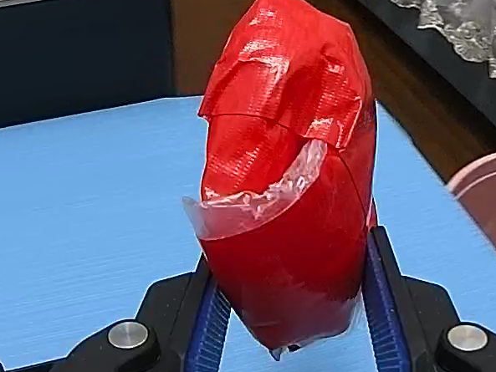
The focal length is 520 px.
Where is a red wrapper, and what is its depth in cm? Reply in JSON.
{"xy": [279, 220], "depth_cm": 8.7}
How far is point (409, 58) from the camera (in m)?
1.094
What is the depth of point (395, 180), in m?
0.318
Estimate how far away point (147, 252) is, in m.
0.256
